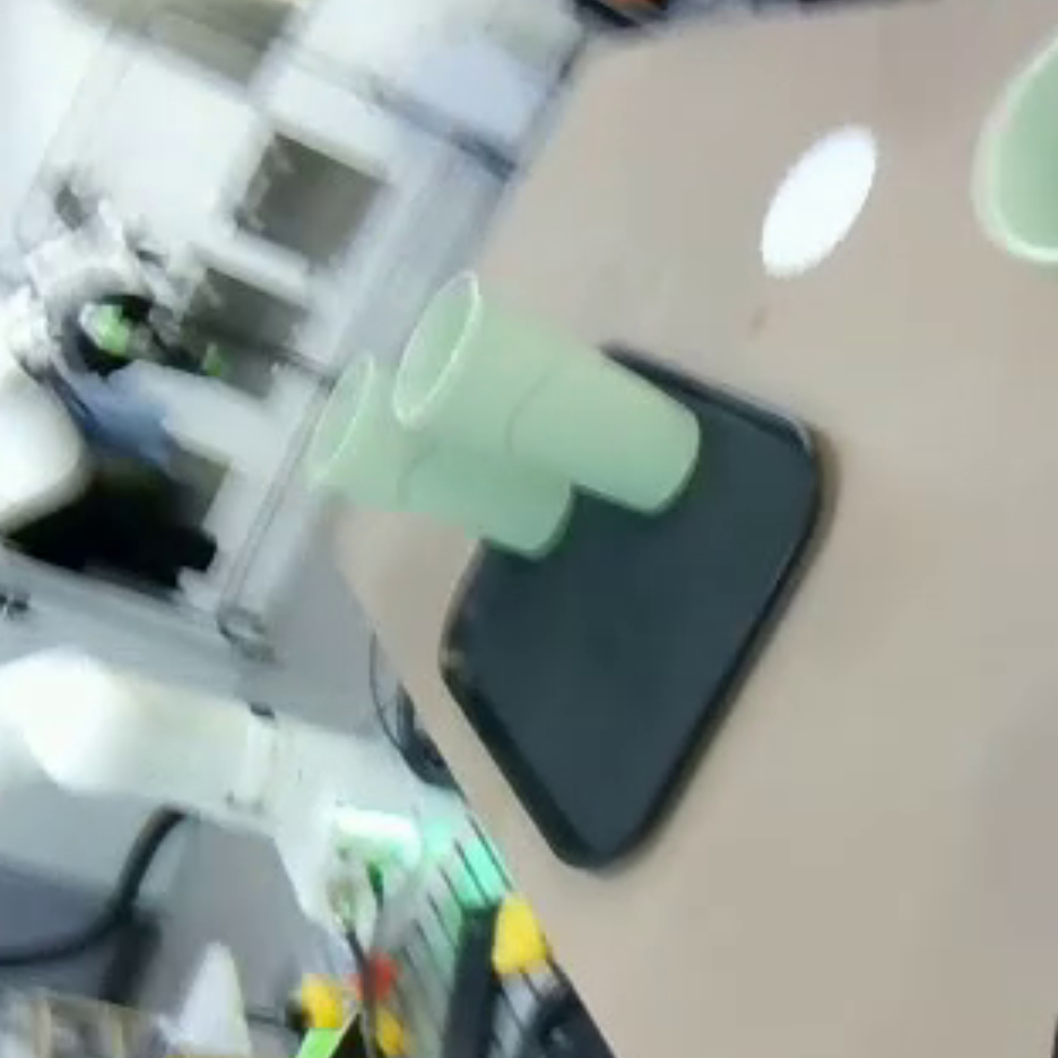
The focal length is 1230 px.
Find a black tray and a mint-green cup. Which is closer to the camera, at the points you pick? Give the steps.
Black tray: pixel (595, 659), depth ≈ 71.1 cm
Mint-green cup: pixel (490, 378), depth ≈ 60.8 cm
Comparison: 60.8 < 71.1
Answer: mint-green cup
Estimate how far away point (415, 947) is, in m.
1.107
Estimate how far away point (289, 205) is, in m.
3.896
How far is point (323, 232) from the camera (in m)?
3.986
